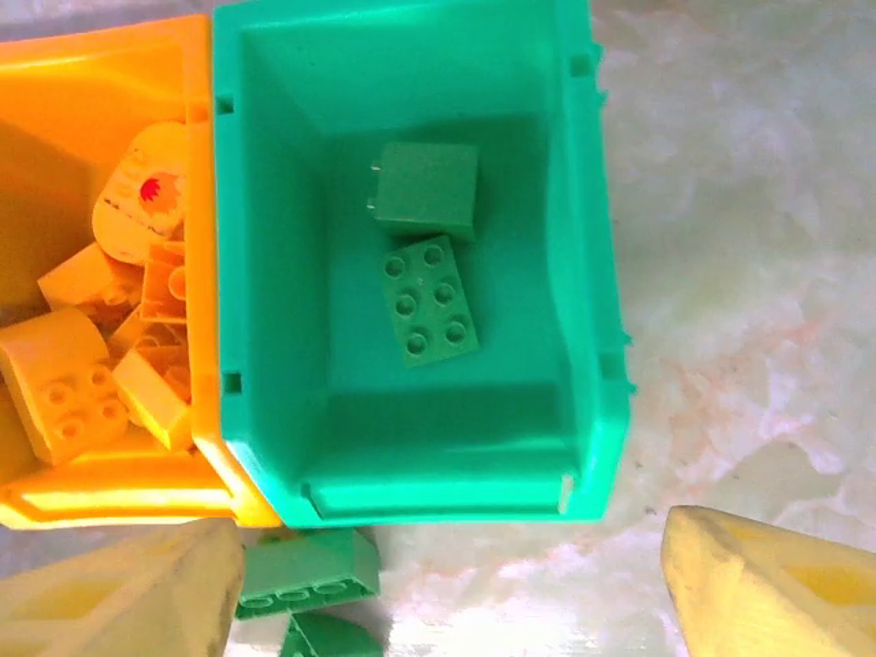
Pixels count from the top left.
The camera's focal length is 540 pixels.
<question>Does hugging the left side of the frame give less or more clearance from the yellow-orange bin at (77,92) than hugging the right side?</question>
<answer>Less</answer>
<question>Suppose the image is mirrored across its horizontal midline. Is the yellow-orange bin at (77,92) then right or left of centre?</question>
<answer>Left</answer>
